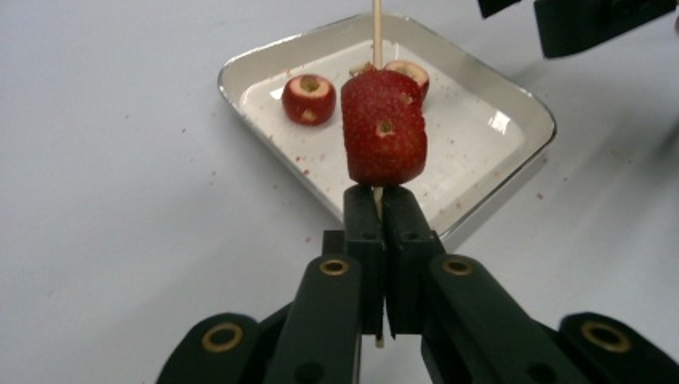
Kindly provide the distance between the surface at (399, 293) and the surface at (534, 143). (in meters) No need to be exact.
0.17
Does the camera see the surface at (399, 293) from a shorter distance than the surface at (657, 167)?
Yes.
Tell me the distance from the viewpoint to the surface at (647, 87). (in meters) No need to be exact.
0.26
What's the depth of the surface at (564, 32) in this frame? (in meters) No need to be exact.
0.13
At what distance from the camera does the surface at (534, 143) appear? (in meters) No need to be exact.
0.20
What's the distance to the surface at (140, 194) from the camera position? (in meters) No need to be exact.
0.16
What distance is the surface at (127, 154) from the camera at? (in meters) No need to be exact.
0.17
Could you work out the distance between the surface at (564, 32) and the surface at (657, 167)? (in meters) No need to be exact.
0.15
